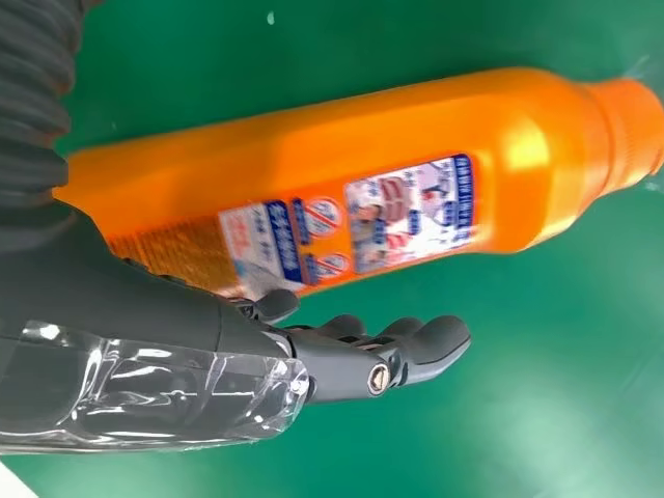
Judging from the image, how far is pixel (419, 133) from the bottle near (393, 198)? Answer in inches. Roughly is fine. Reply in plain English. Going straight from pixel (419, 133) to the bottle near (393, 198) covers 1 inch.
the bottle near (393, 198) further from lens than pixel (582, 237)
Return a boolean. false
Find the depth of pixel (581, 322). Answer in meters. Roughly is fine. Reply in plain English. From the viewpoint of this photo, pixel (581, 322) is 0.24 meters away.
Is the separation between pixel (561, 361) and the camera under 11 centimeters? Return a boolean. false
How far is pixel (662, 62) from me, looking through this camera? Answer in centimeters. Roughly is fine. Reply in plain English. In this image, the depth of pixel (662, 62) is roughly 18 centimeters.
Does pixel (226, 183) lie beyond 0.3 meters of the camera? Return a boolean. false
